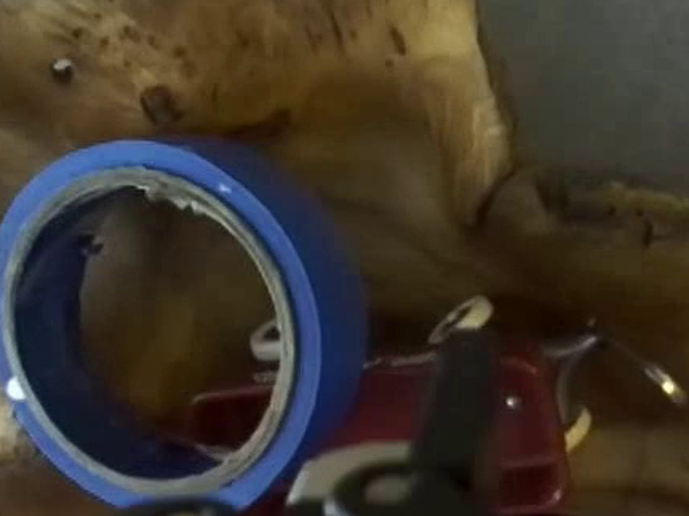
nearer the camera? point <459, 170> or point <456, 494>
point <456, 494>
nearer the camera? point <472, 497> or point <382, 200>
point <472, 497>
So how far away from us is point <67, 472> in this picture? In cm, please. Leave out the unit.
31.6
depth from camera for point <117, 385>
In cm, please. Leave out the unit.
34.1
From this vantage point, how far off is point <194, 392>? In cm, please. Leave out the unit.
34.6
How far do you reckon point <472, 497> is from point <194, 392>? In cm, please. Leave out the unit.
23.1
